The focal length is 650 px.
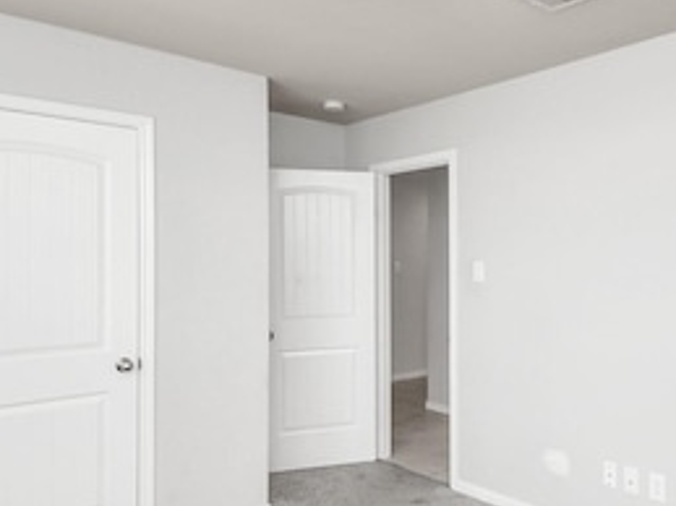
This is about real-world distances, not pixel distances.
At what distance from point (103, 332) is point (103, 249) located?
0.38 m

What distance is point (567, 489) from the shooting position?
3.08 meters

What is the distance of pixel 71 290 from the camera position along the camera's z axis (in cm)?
317

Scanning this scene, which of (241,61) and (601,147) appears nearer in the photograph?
(601,147)

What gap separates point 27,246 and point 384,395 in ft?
7.91

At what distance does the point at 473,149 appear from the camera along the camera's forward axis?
370 cm

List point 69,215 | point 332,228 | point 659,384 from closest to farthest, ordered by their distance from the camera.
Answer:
point 659,384
point 69,215
point 332,228

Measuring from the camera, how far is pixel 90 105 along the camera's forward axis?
324cm

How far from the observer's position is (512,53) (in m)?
3.03

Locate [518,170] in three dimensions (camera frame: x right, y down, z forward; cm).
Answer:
(100, -45, 340)

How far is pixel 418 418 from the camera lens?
5.79 m

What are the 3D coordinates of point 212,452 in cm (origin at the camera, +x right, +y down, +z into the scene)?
(-57, 102, 349)

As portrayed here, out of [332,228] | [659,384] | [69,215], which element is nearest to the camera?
[659,384]

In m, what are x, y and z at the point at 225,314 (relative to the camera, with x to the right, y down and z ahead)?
(-0.52, 0.32, 3.56)

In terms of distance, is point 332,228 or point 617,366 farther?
point 332,228

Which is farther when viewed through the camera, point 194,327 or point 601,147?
point 194,327

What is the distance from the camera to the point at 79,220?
3.19 metres

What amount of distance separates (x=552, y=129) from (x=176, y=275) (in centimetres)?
201

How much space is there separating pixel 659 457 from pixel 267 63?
2694mm

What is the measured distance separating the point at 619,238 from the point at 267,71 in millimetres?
2022

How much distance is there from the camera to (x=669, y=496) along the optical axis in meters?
2.57

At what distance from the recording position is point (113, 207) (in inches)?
129

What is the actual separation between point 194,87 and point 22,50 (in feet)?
2.30
